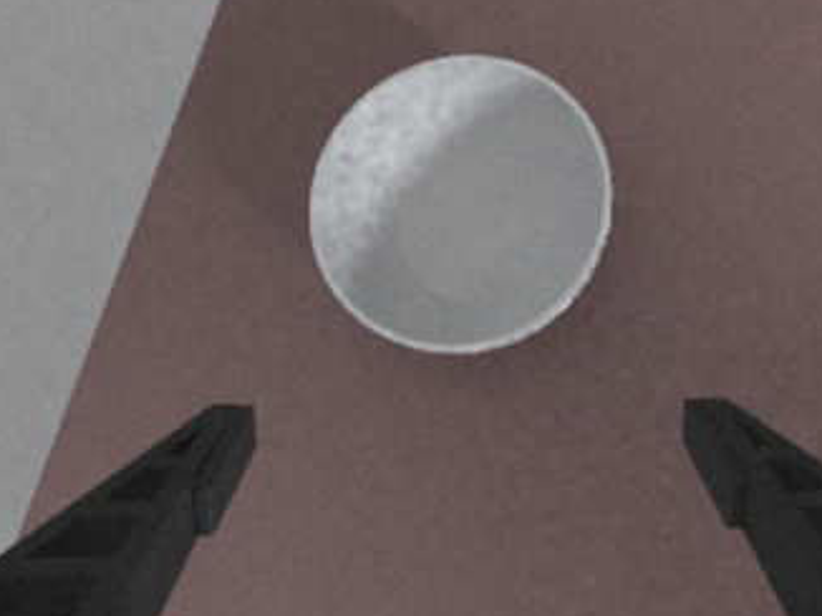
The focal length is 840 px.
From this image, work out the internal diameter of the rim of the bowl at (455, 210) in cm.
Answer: About 8 cm.
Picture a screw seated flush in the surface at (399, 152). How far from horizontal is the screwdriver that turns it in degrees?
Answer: About 47 deg.
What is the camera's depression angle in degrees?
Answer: About 72 deg.
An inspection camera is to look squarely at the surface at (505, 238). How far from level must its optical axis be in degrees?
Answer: About 90 deg.
